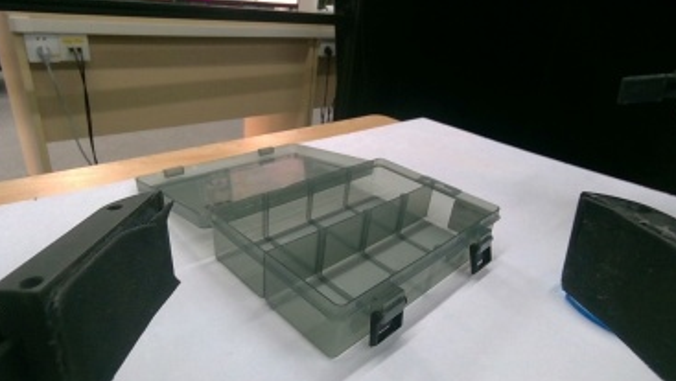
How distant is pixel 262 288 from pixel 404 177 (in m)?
0.189

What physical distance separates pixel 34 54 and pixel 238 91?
70.4 centimetres

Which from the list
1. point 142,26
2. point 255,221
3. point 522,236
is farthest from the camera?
point 142,26

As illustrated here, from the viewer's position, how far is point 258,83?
5.615 ft

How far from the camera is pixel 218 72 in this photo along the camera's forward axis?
62.12 inches

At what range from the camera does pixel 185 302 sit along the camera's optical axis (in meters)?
0.253

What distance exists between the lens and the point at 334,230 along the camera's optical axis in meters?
0.290

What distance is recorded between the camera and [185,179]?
1.316ft

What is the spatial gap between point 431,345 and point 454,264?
78 mm

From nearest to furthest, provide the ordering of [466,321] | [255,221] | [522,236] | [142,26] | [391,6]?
1. [466,321]
2. [255,221]
3. [522,236]
4. [391,6]
5. [142,26]

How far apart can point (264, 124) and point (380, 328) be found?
1728 mm

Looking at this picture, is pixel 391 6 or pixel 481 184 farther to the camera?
pixel 391 6

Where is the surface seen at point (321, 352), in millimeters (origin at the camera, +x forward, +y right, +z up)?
(228, -10, -94)

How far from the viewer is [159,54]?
1414mm

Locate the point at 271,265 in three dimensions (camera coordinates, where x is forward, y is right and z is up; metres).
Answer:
(0.232, -0.039, -0.044)

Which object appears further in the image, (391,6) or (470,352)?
(391,6)

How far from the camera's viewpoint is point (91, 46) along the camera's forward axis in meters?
1.276

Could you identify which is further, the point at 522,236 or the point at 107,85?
the point at 107,85

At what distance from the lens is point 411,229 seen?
14.43 inches

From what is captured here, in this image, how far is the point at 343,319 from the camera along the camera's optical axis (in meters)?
0.208

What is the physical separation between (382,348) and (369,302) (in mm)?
38

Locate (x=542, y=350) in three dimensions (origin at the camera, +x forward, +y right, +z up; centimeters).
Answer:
(25.0, 12.7, -10.0)

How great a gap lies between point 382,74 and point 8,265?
1082mm
